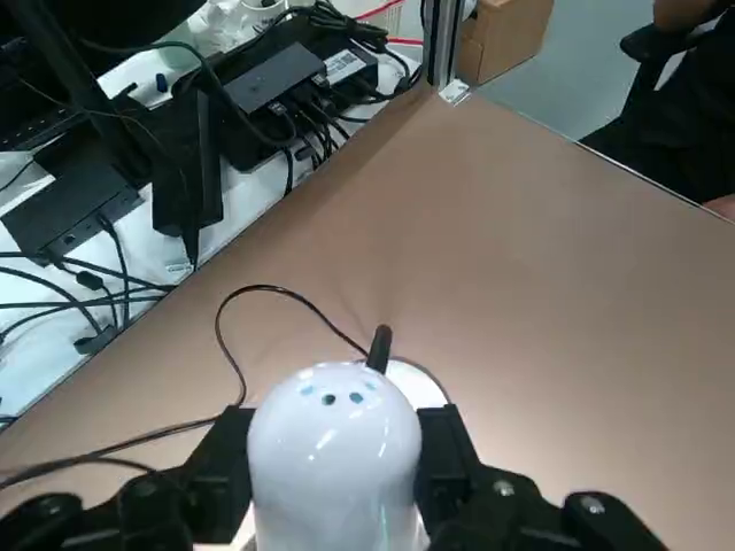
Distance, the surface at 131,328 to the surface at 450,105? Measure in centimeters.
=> Straight line: 52.7 centimeters.
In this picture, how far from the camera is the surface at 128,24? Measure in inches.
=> Approximately 22.9 inches.
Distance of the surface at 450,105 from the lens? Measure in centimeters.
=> It's about 65.9 centimeters away.
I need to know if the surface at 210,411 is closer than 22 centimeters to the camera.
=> no
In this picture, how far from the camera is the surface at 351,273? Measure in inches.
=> It's 20.8 inches away.
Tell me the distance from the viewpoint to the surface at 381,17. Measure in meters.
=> That's 1.724 meters.
